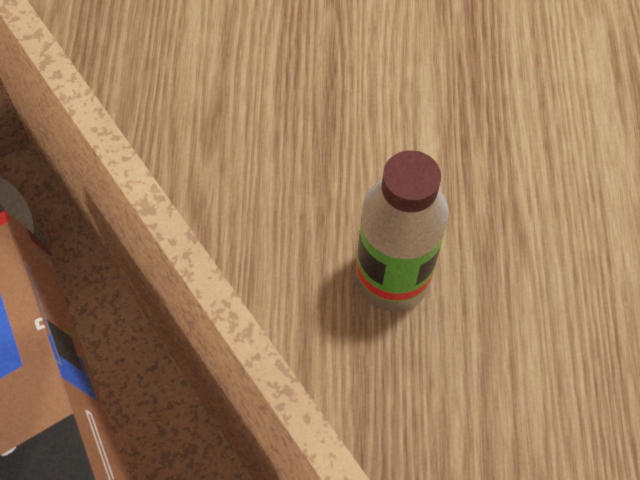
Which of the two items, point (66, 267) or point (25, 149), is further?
point (25, 149)

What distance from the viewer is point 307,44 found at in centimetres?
69.2

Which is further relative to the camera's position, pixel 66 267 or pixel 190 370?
pixel 66 267

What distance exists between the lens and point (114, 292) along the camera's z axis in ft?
1.965

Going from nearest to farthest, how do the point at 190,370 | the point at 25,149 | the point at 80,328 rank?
the point at 190,370, the point at 80,328, the point at 25,149

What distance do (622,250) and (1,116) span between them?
40.3 cm

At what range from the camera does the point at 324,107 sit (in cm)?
66.8

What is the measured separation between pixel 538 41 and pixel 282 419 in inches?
17.50

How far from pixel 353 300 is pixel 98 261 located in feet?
0.531

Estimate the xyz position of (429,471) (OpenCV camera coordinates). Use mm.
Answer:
(63, 132, 554)

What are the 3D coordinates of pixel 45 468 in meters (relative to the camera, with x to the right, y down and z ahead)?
(-0.112, 0.093, 0.394)

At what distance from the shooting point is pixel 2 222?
0.463m

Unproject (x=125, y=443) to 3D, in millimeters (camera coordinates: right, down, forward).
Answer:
(-112, 117, 556)

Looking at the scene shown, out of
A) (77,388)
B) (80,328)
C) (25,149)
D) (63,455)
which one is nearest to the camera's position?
(63,455)

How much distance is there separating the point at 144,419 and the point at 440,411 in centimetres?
17.3

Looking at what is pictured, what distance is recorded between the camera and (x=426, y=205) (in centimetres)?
50.1

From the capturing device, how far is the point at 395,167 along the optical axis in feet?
1.643

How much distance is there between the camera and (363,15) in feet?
2.313

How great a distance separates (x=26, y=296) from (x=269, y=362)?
14.5 centimetres

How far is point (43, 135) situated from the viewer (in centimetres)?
54.3

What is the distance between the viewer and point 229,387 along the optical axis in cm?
41.8

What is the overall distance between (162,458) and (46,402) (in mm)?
156
